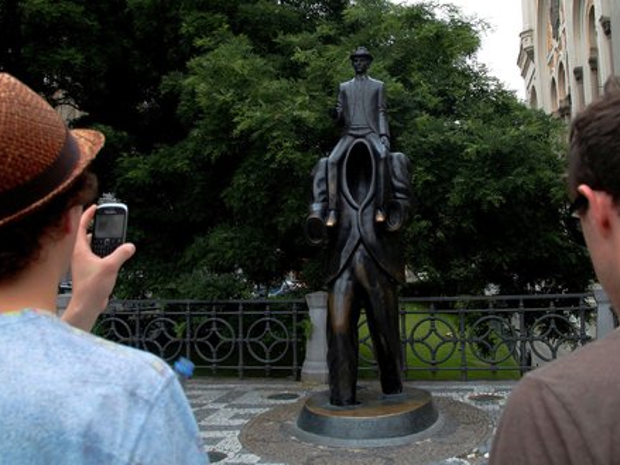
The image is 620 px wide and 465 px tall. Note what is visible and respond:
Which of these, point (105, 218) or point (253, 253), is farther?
point (253, 253)

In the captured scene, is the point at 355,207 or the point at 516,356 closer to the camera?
the point at 355,207

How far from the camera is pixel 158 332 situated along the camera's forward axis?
29.7ft

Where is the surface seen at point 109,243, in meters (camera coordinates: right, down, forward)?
(-0.68, 0.04, 2.10)

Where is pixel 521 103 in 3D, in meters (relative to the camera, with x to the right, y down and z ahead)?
(3.71, -2.25, 10.55)

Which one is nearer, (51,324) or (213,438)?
(51,324)

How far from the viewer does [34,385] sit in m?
0.98

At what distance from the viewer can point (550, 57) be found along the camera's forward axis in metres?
34.7

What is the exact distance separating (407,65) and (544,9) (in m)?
29.7

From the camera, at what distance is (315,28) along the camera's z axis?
11.4 metres

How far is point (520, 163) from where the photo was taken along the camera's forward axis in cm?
938

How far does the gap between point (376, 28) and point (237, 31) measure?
281 cm

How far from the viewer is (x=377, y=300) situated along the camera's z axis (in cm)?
510

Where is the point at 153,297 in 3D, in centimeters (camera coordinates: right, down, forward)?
(-258, 107, 1015)

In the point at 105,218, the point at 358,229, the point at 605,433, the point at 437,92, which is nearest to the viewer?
the point at 605,433

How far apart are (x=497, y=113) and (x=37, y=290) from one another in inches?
403

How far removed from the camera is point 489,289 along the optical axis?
10.5 metres

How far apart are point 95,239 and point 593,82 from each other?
24702 millimetres

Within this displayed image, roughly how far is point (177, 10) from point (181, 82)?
204 centimetres

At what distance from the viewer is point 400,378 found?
17.6ft

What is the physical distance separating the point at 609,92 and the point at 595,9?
23.6 metres

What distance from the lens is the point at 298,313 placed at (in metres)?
8.62

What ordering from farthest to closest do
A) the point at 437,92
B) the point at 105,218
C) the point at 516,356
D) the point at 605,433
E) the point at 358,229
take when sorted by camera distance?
1. the point at 437,92
2. the point at 516,356
3. the point at 358,229
4. the point at 105,218
5. the point at 605,433
